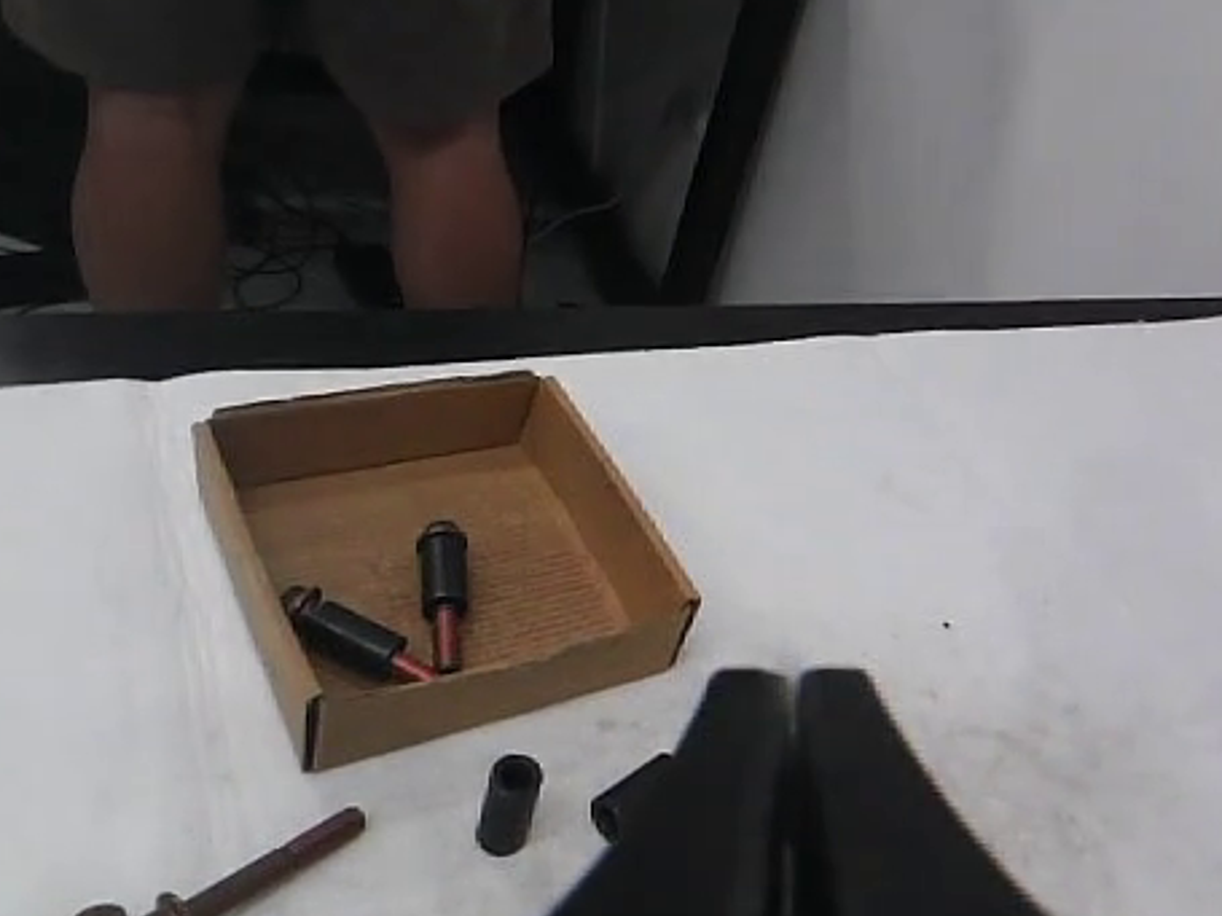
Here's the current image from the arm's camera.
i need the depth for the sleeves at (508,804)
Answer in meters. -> 0.444
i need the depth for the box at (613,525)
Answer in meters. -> 0.568
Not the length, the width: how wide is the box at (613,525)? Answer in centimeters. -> 15.8
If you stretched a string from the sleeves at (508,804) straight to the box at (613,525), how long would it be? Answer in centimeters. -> 15.0
